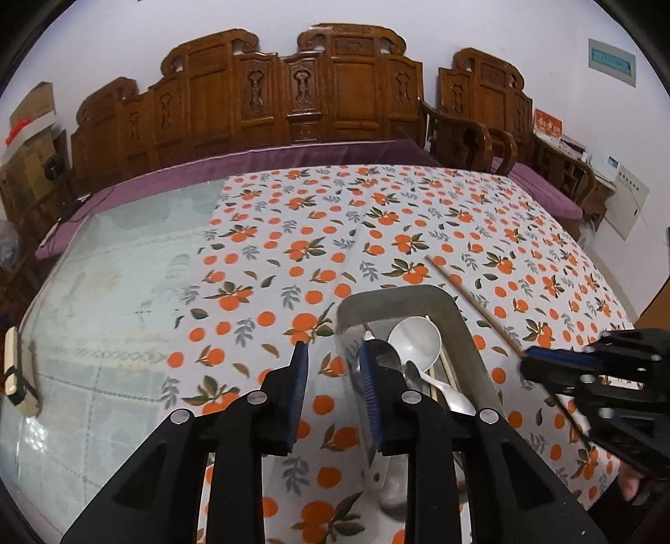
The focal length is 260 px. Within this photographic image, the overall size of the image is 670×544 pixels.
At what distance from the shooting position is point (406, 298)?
0.871ft

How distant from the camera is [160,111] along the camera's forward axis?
859 millimetres

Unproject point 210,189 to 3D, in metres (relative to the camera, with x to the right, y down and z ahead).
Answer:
(-0.293, -0.226, 0.530)

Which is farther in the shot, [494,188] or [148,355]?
[494,188]

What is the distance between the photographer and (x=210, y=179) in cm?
83.1

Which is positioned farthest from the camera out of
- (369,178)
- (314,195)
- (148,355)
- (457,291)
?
(369,178)

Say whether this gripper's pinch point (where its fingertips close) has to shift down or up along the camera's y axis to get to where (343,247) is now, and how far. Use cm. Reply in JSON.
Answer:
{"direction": "up", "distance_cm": 8.9}

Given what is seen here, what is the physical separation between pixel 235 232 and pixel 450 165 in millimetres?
872

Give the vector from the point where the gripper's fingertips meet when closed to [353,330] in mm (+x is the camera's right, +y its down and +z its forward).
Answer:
(21, 15, 147)

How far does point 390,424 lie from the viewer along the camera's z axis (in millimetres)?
71

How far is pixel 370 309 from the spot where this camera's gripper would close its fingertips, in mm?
143

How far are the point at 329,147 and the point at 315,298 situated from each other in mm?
922

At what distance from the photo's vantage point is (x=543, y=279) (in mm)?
340

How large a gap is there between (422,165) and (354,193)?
600 mm

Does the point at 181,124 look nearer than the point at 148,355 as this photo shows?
No

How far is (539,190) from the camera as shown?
2.721 feet

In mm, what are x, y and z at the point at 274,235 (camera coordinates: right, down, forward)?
(-96, -79, 400)

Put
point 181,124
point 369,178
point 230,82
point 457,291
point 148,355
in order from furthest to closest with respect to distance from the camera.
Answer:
1. point 181,124
2. point 230,82
3. point 369,178
4. point 457,291
5. point 148,355

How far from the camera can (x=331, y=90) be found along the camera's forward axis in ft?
3.13

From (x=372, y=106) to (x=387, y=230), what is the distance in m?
0.98

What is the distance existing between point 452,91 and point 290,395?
4.998 feet

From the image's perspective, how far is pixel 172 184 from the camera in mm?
841

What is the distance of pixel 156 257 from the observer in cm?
37.7

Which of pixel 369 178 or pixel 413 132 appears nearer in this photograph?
pixel 369 178

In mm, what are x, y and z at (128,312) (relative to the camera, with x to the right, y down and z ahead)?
(-311, 42, 296)

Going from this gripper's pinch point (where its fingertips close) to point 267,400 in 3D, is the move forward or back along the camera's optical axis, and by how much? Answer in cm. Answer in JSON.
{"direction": "back", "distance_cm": 5.2}

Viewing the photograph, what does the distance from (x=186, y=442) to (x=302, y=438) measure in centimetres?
17.5
